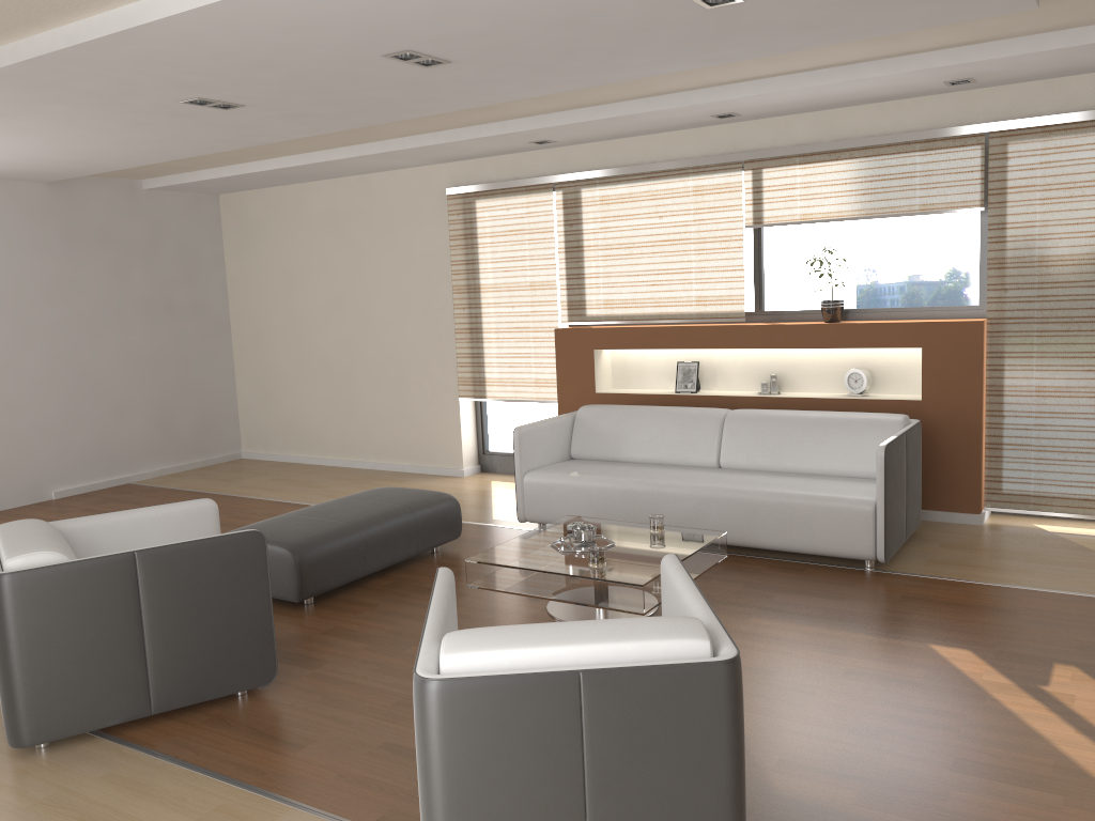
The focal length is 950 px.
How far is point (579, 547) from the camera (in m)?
4.456
